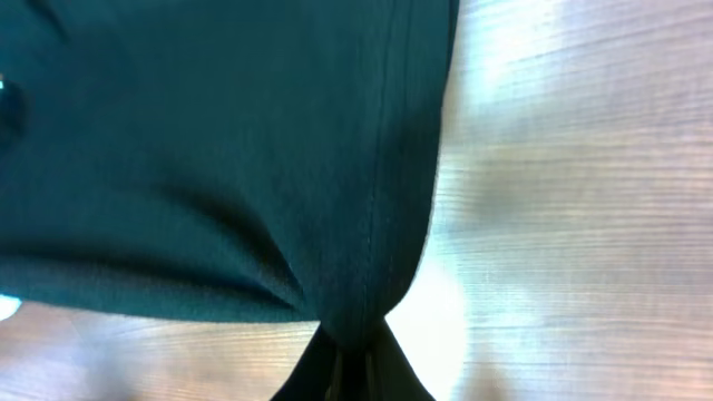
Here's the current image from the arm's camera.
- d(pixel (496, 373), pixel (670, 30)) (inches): 12.7
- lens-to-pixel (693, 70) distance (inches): 10.1
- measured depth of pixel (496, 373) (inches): 14.1
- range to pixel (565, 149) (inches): 11.5
